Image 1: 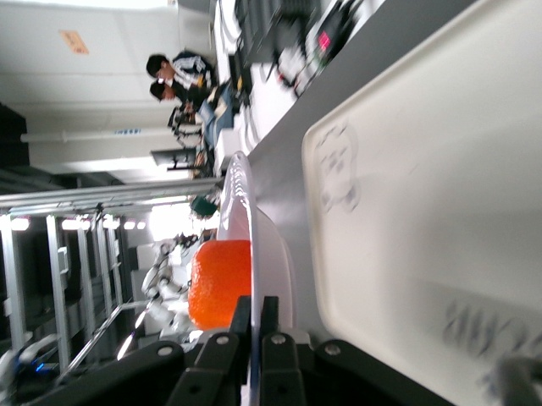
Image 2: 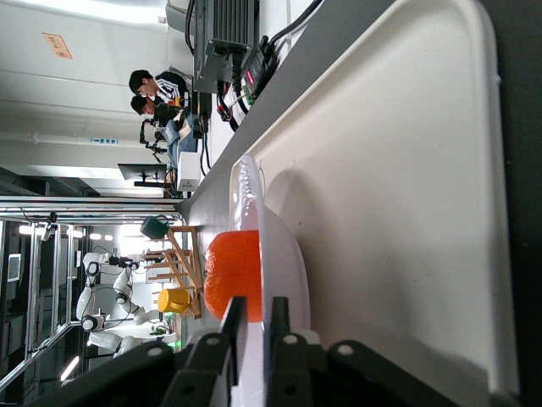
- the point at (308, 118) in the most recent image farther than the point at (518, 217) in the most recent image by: 13.3 centimetres
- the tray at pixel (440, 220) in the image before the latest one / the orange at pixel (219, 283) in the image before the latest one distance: 16.2 centimetres
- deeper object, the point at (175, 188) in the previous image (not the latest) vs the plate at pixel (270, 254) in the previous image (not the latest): the point at (175, 188) in the previous image (not the latest)
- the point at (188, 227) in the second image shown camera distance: 111.2 centimetres
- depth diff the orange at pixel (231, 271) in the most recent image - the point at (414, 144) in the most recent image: 7.6 centimetres
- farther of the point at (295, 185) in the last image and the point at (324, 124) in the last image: the point at (295, 185) in the last image
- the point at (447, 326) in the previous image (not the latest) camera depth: 23.8 centimetres
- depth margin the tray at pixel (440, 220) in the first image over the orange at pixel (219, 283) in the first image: 3.6 centimetres
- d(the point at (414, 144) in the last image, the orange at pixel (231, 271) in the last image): 13.0 centimetres
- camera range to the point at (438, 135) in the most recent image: 11.8 centimetres
